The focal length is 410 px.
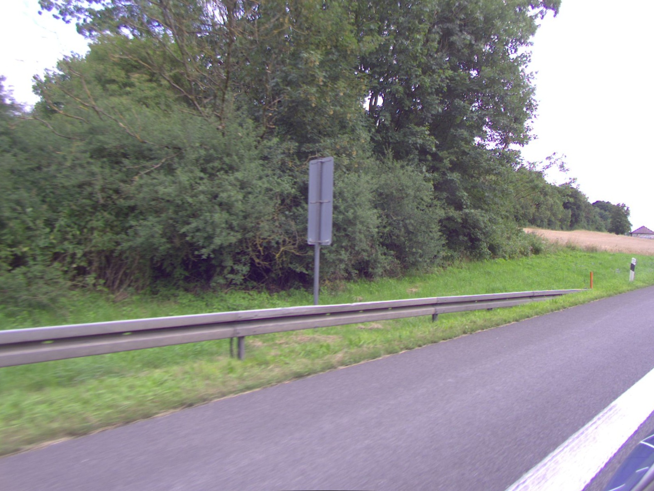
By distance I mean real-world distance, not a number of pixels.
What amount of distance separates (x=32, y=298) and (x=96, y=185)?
8.26ft

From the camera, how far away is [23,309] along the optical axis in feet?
22.3

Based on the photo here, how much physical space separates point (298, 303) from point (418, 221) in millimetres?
5728

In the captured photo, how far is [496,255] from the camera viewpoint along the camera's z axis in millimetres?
19828

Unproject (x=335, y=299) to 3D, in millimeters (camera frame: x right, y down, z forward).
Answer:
(216, 1242, 9676)

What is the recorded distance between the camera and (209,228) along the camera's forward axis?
7663 mm

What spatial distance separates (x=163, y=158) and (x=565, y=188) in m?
24.7

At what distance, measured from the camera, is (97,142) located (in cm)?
826

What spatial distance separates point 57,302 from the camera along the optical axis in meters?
6.82

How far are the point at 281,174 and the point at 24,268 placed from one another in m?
5.81

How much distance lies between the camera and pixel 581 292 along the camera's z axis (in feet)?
37.3

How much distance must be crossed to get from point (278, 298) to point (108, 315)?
3.77 m

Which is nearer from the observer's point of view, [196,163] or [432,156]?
[196,163]

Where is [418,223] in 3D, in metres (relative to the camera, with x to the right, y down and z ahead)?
(2.97, -0.69, 13.08)

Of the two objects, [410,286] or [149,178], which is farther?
[410,286]

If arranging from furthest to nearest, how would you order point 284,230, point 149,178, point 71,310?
point 284,230, point 149,178, point 71,310

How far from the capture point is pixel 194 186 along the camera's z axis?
7767 millimetres

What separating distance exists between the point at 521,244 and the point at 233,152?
17318 mm

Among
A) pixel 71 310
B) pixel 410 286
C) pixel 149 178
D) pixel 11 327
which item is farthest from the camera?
pixel 410 286

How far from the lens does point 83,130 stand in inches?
333

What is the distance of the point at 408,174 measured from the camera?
1288 centimetres

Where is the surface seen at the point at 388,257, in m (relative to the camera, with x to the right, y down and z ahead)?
(1.95, 0.35, 12.76)

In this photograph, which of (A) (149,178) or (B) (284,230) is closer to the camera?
(A) (149,178)
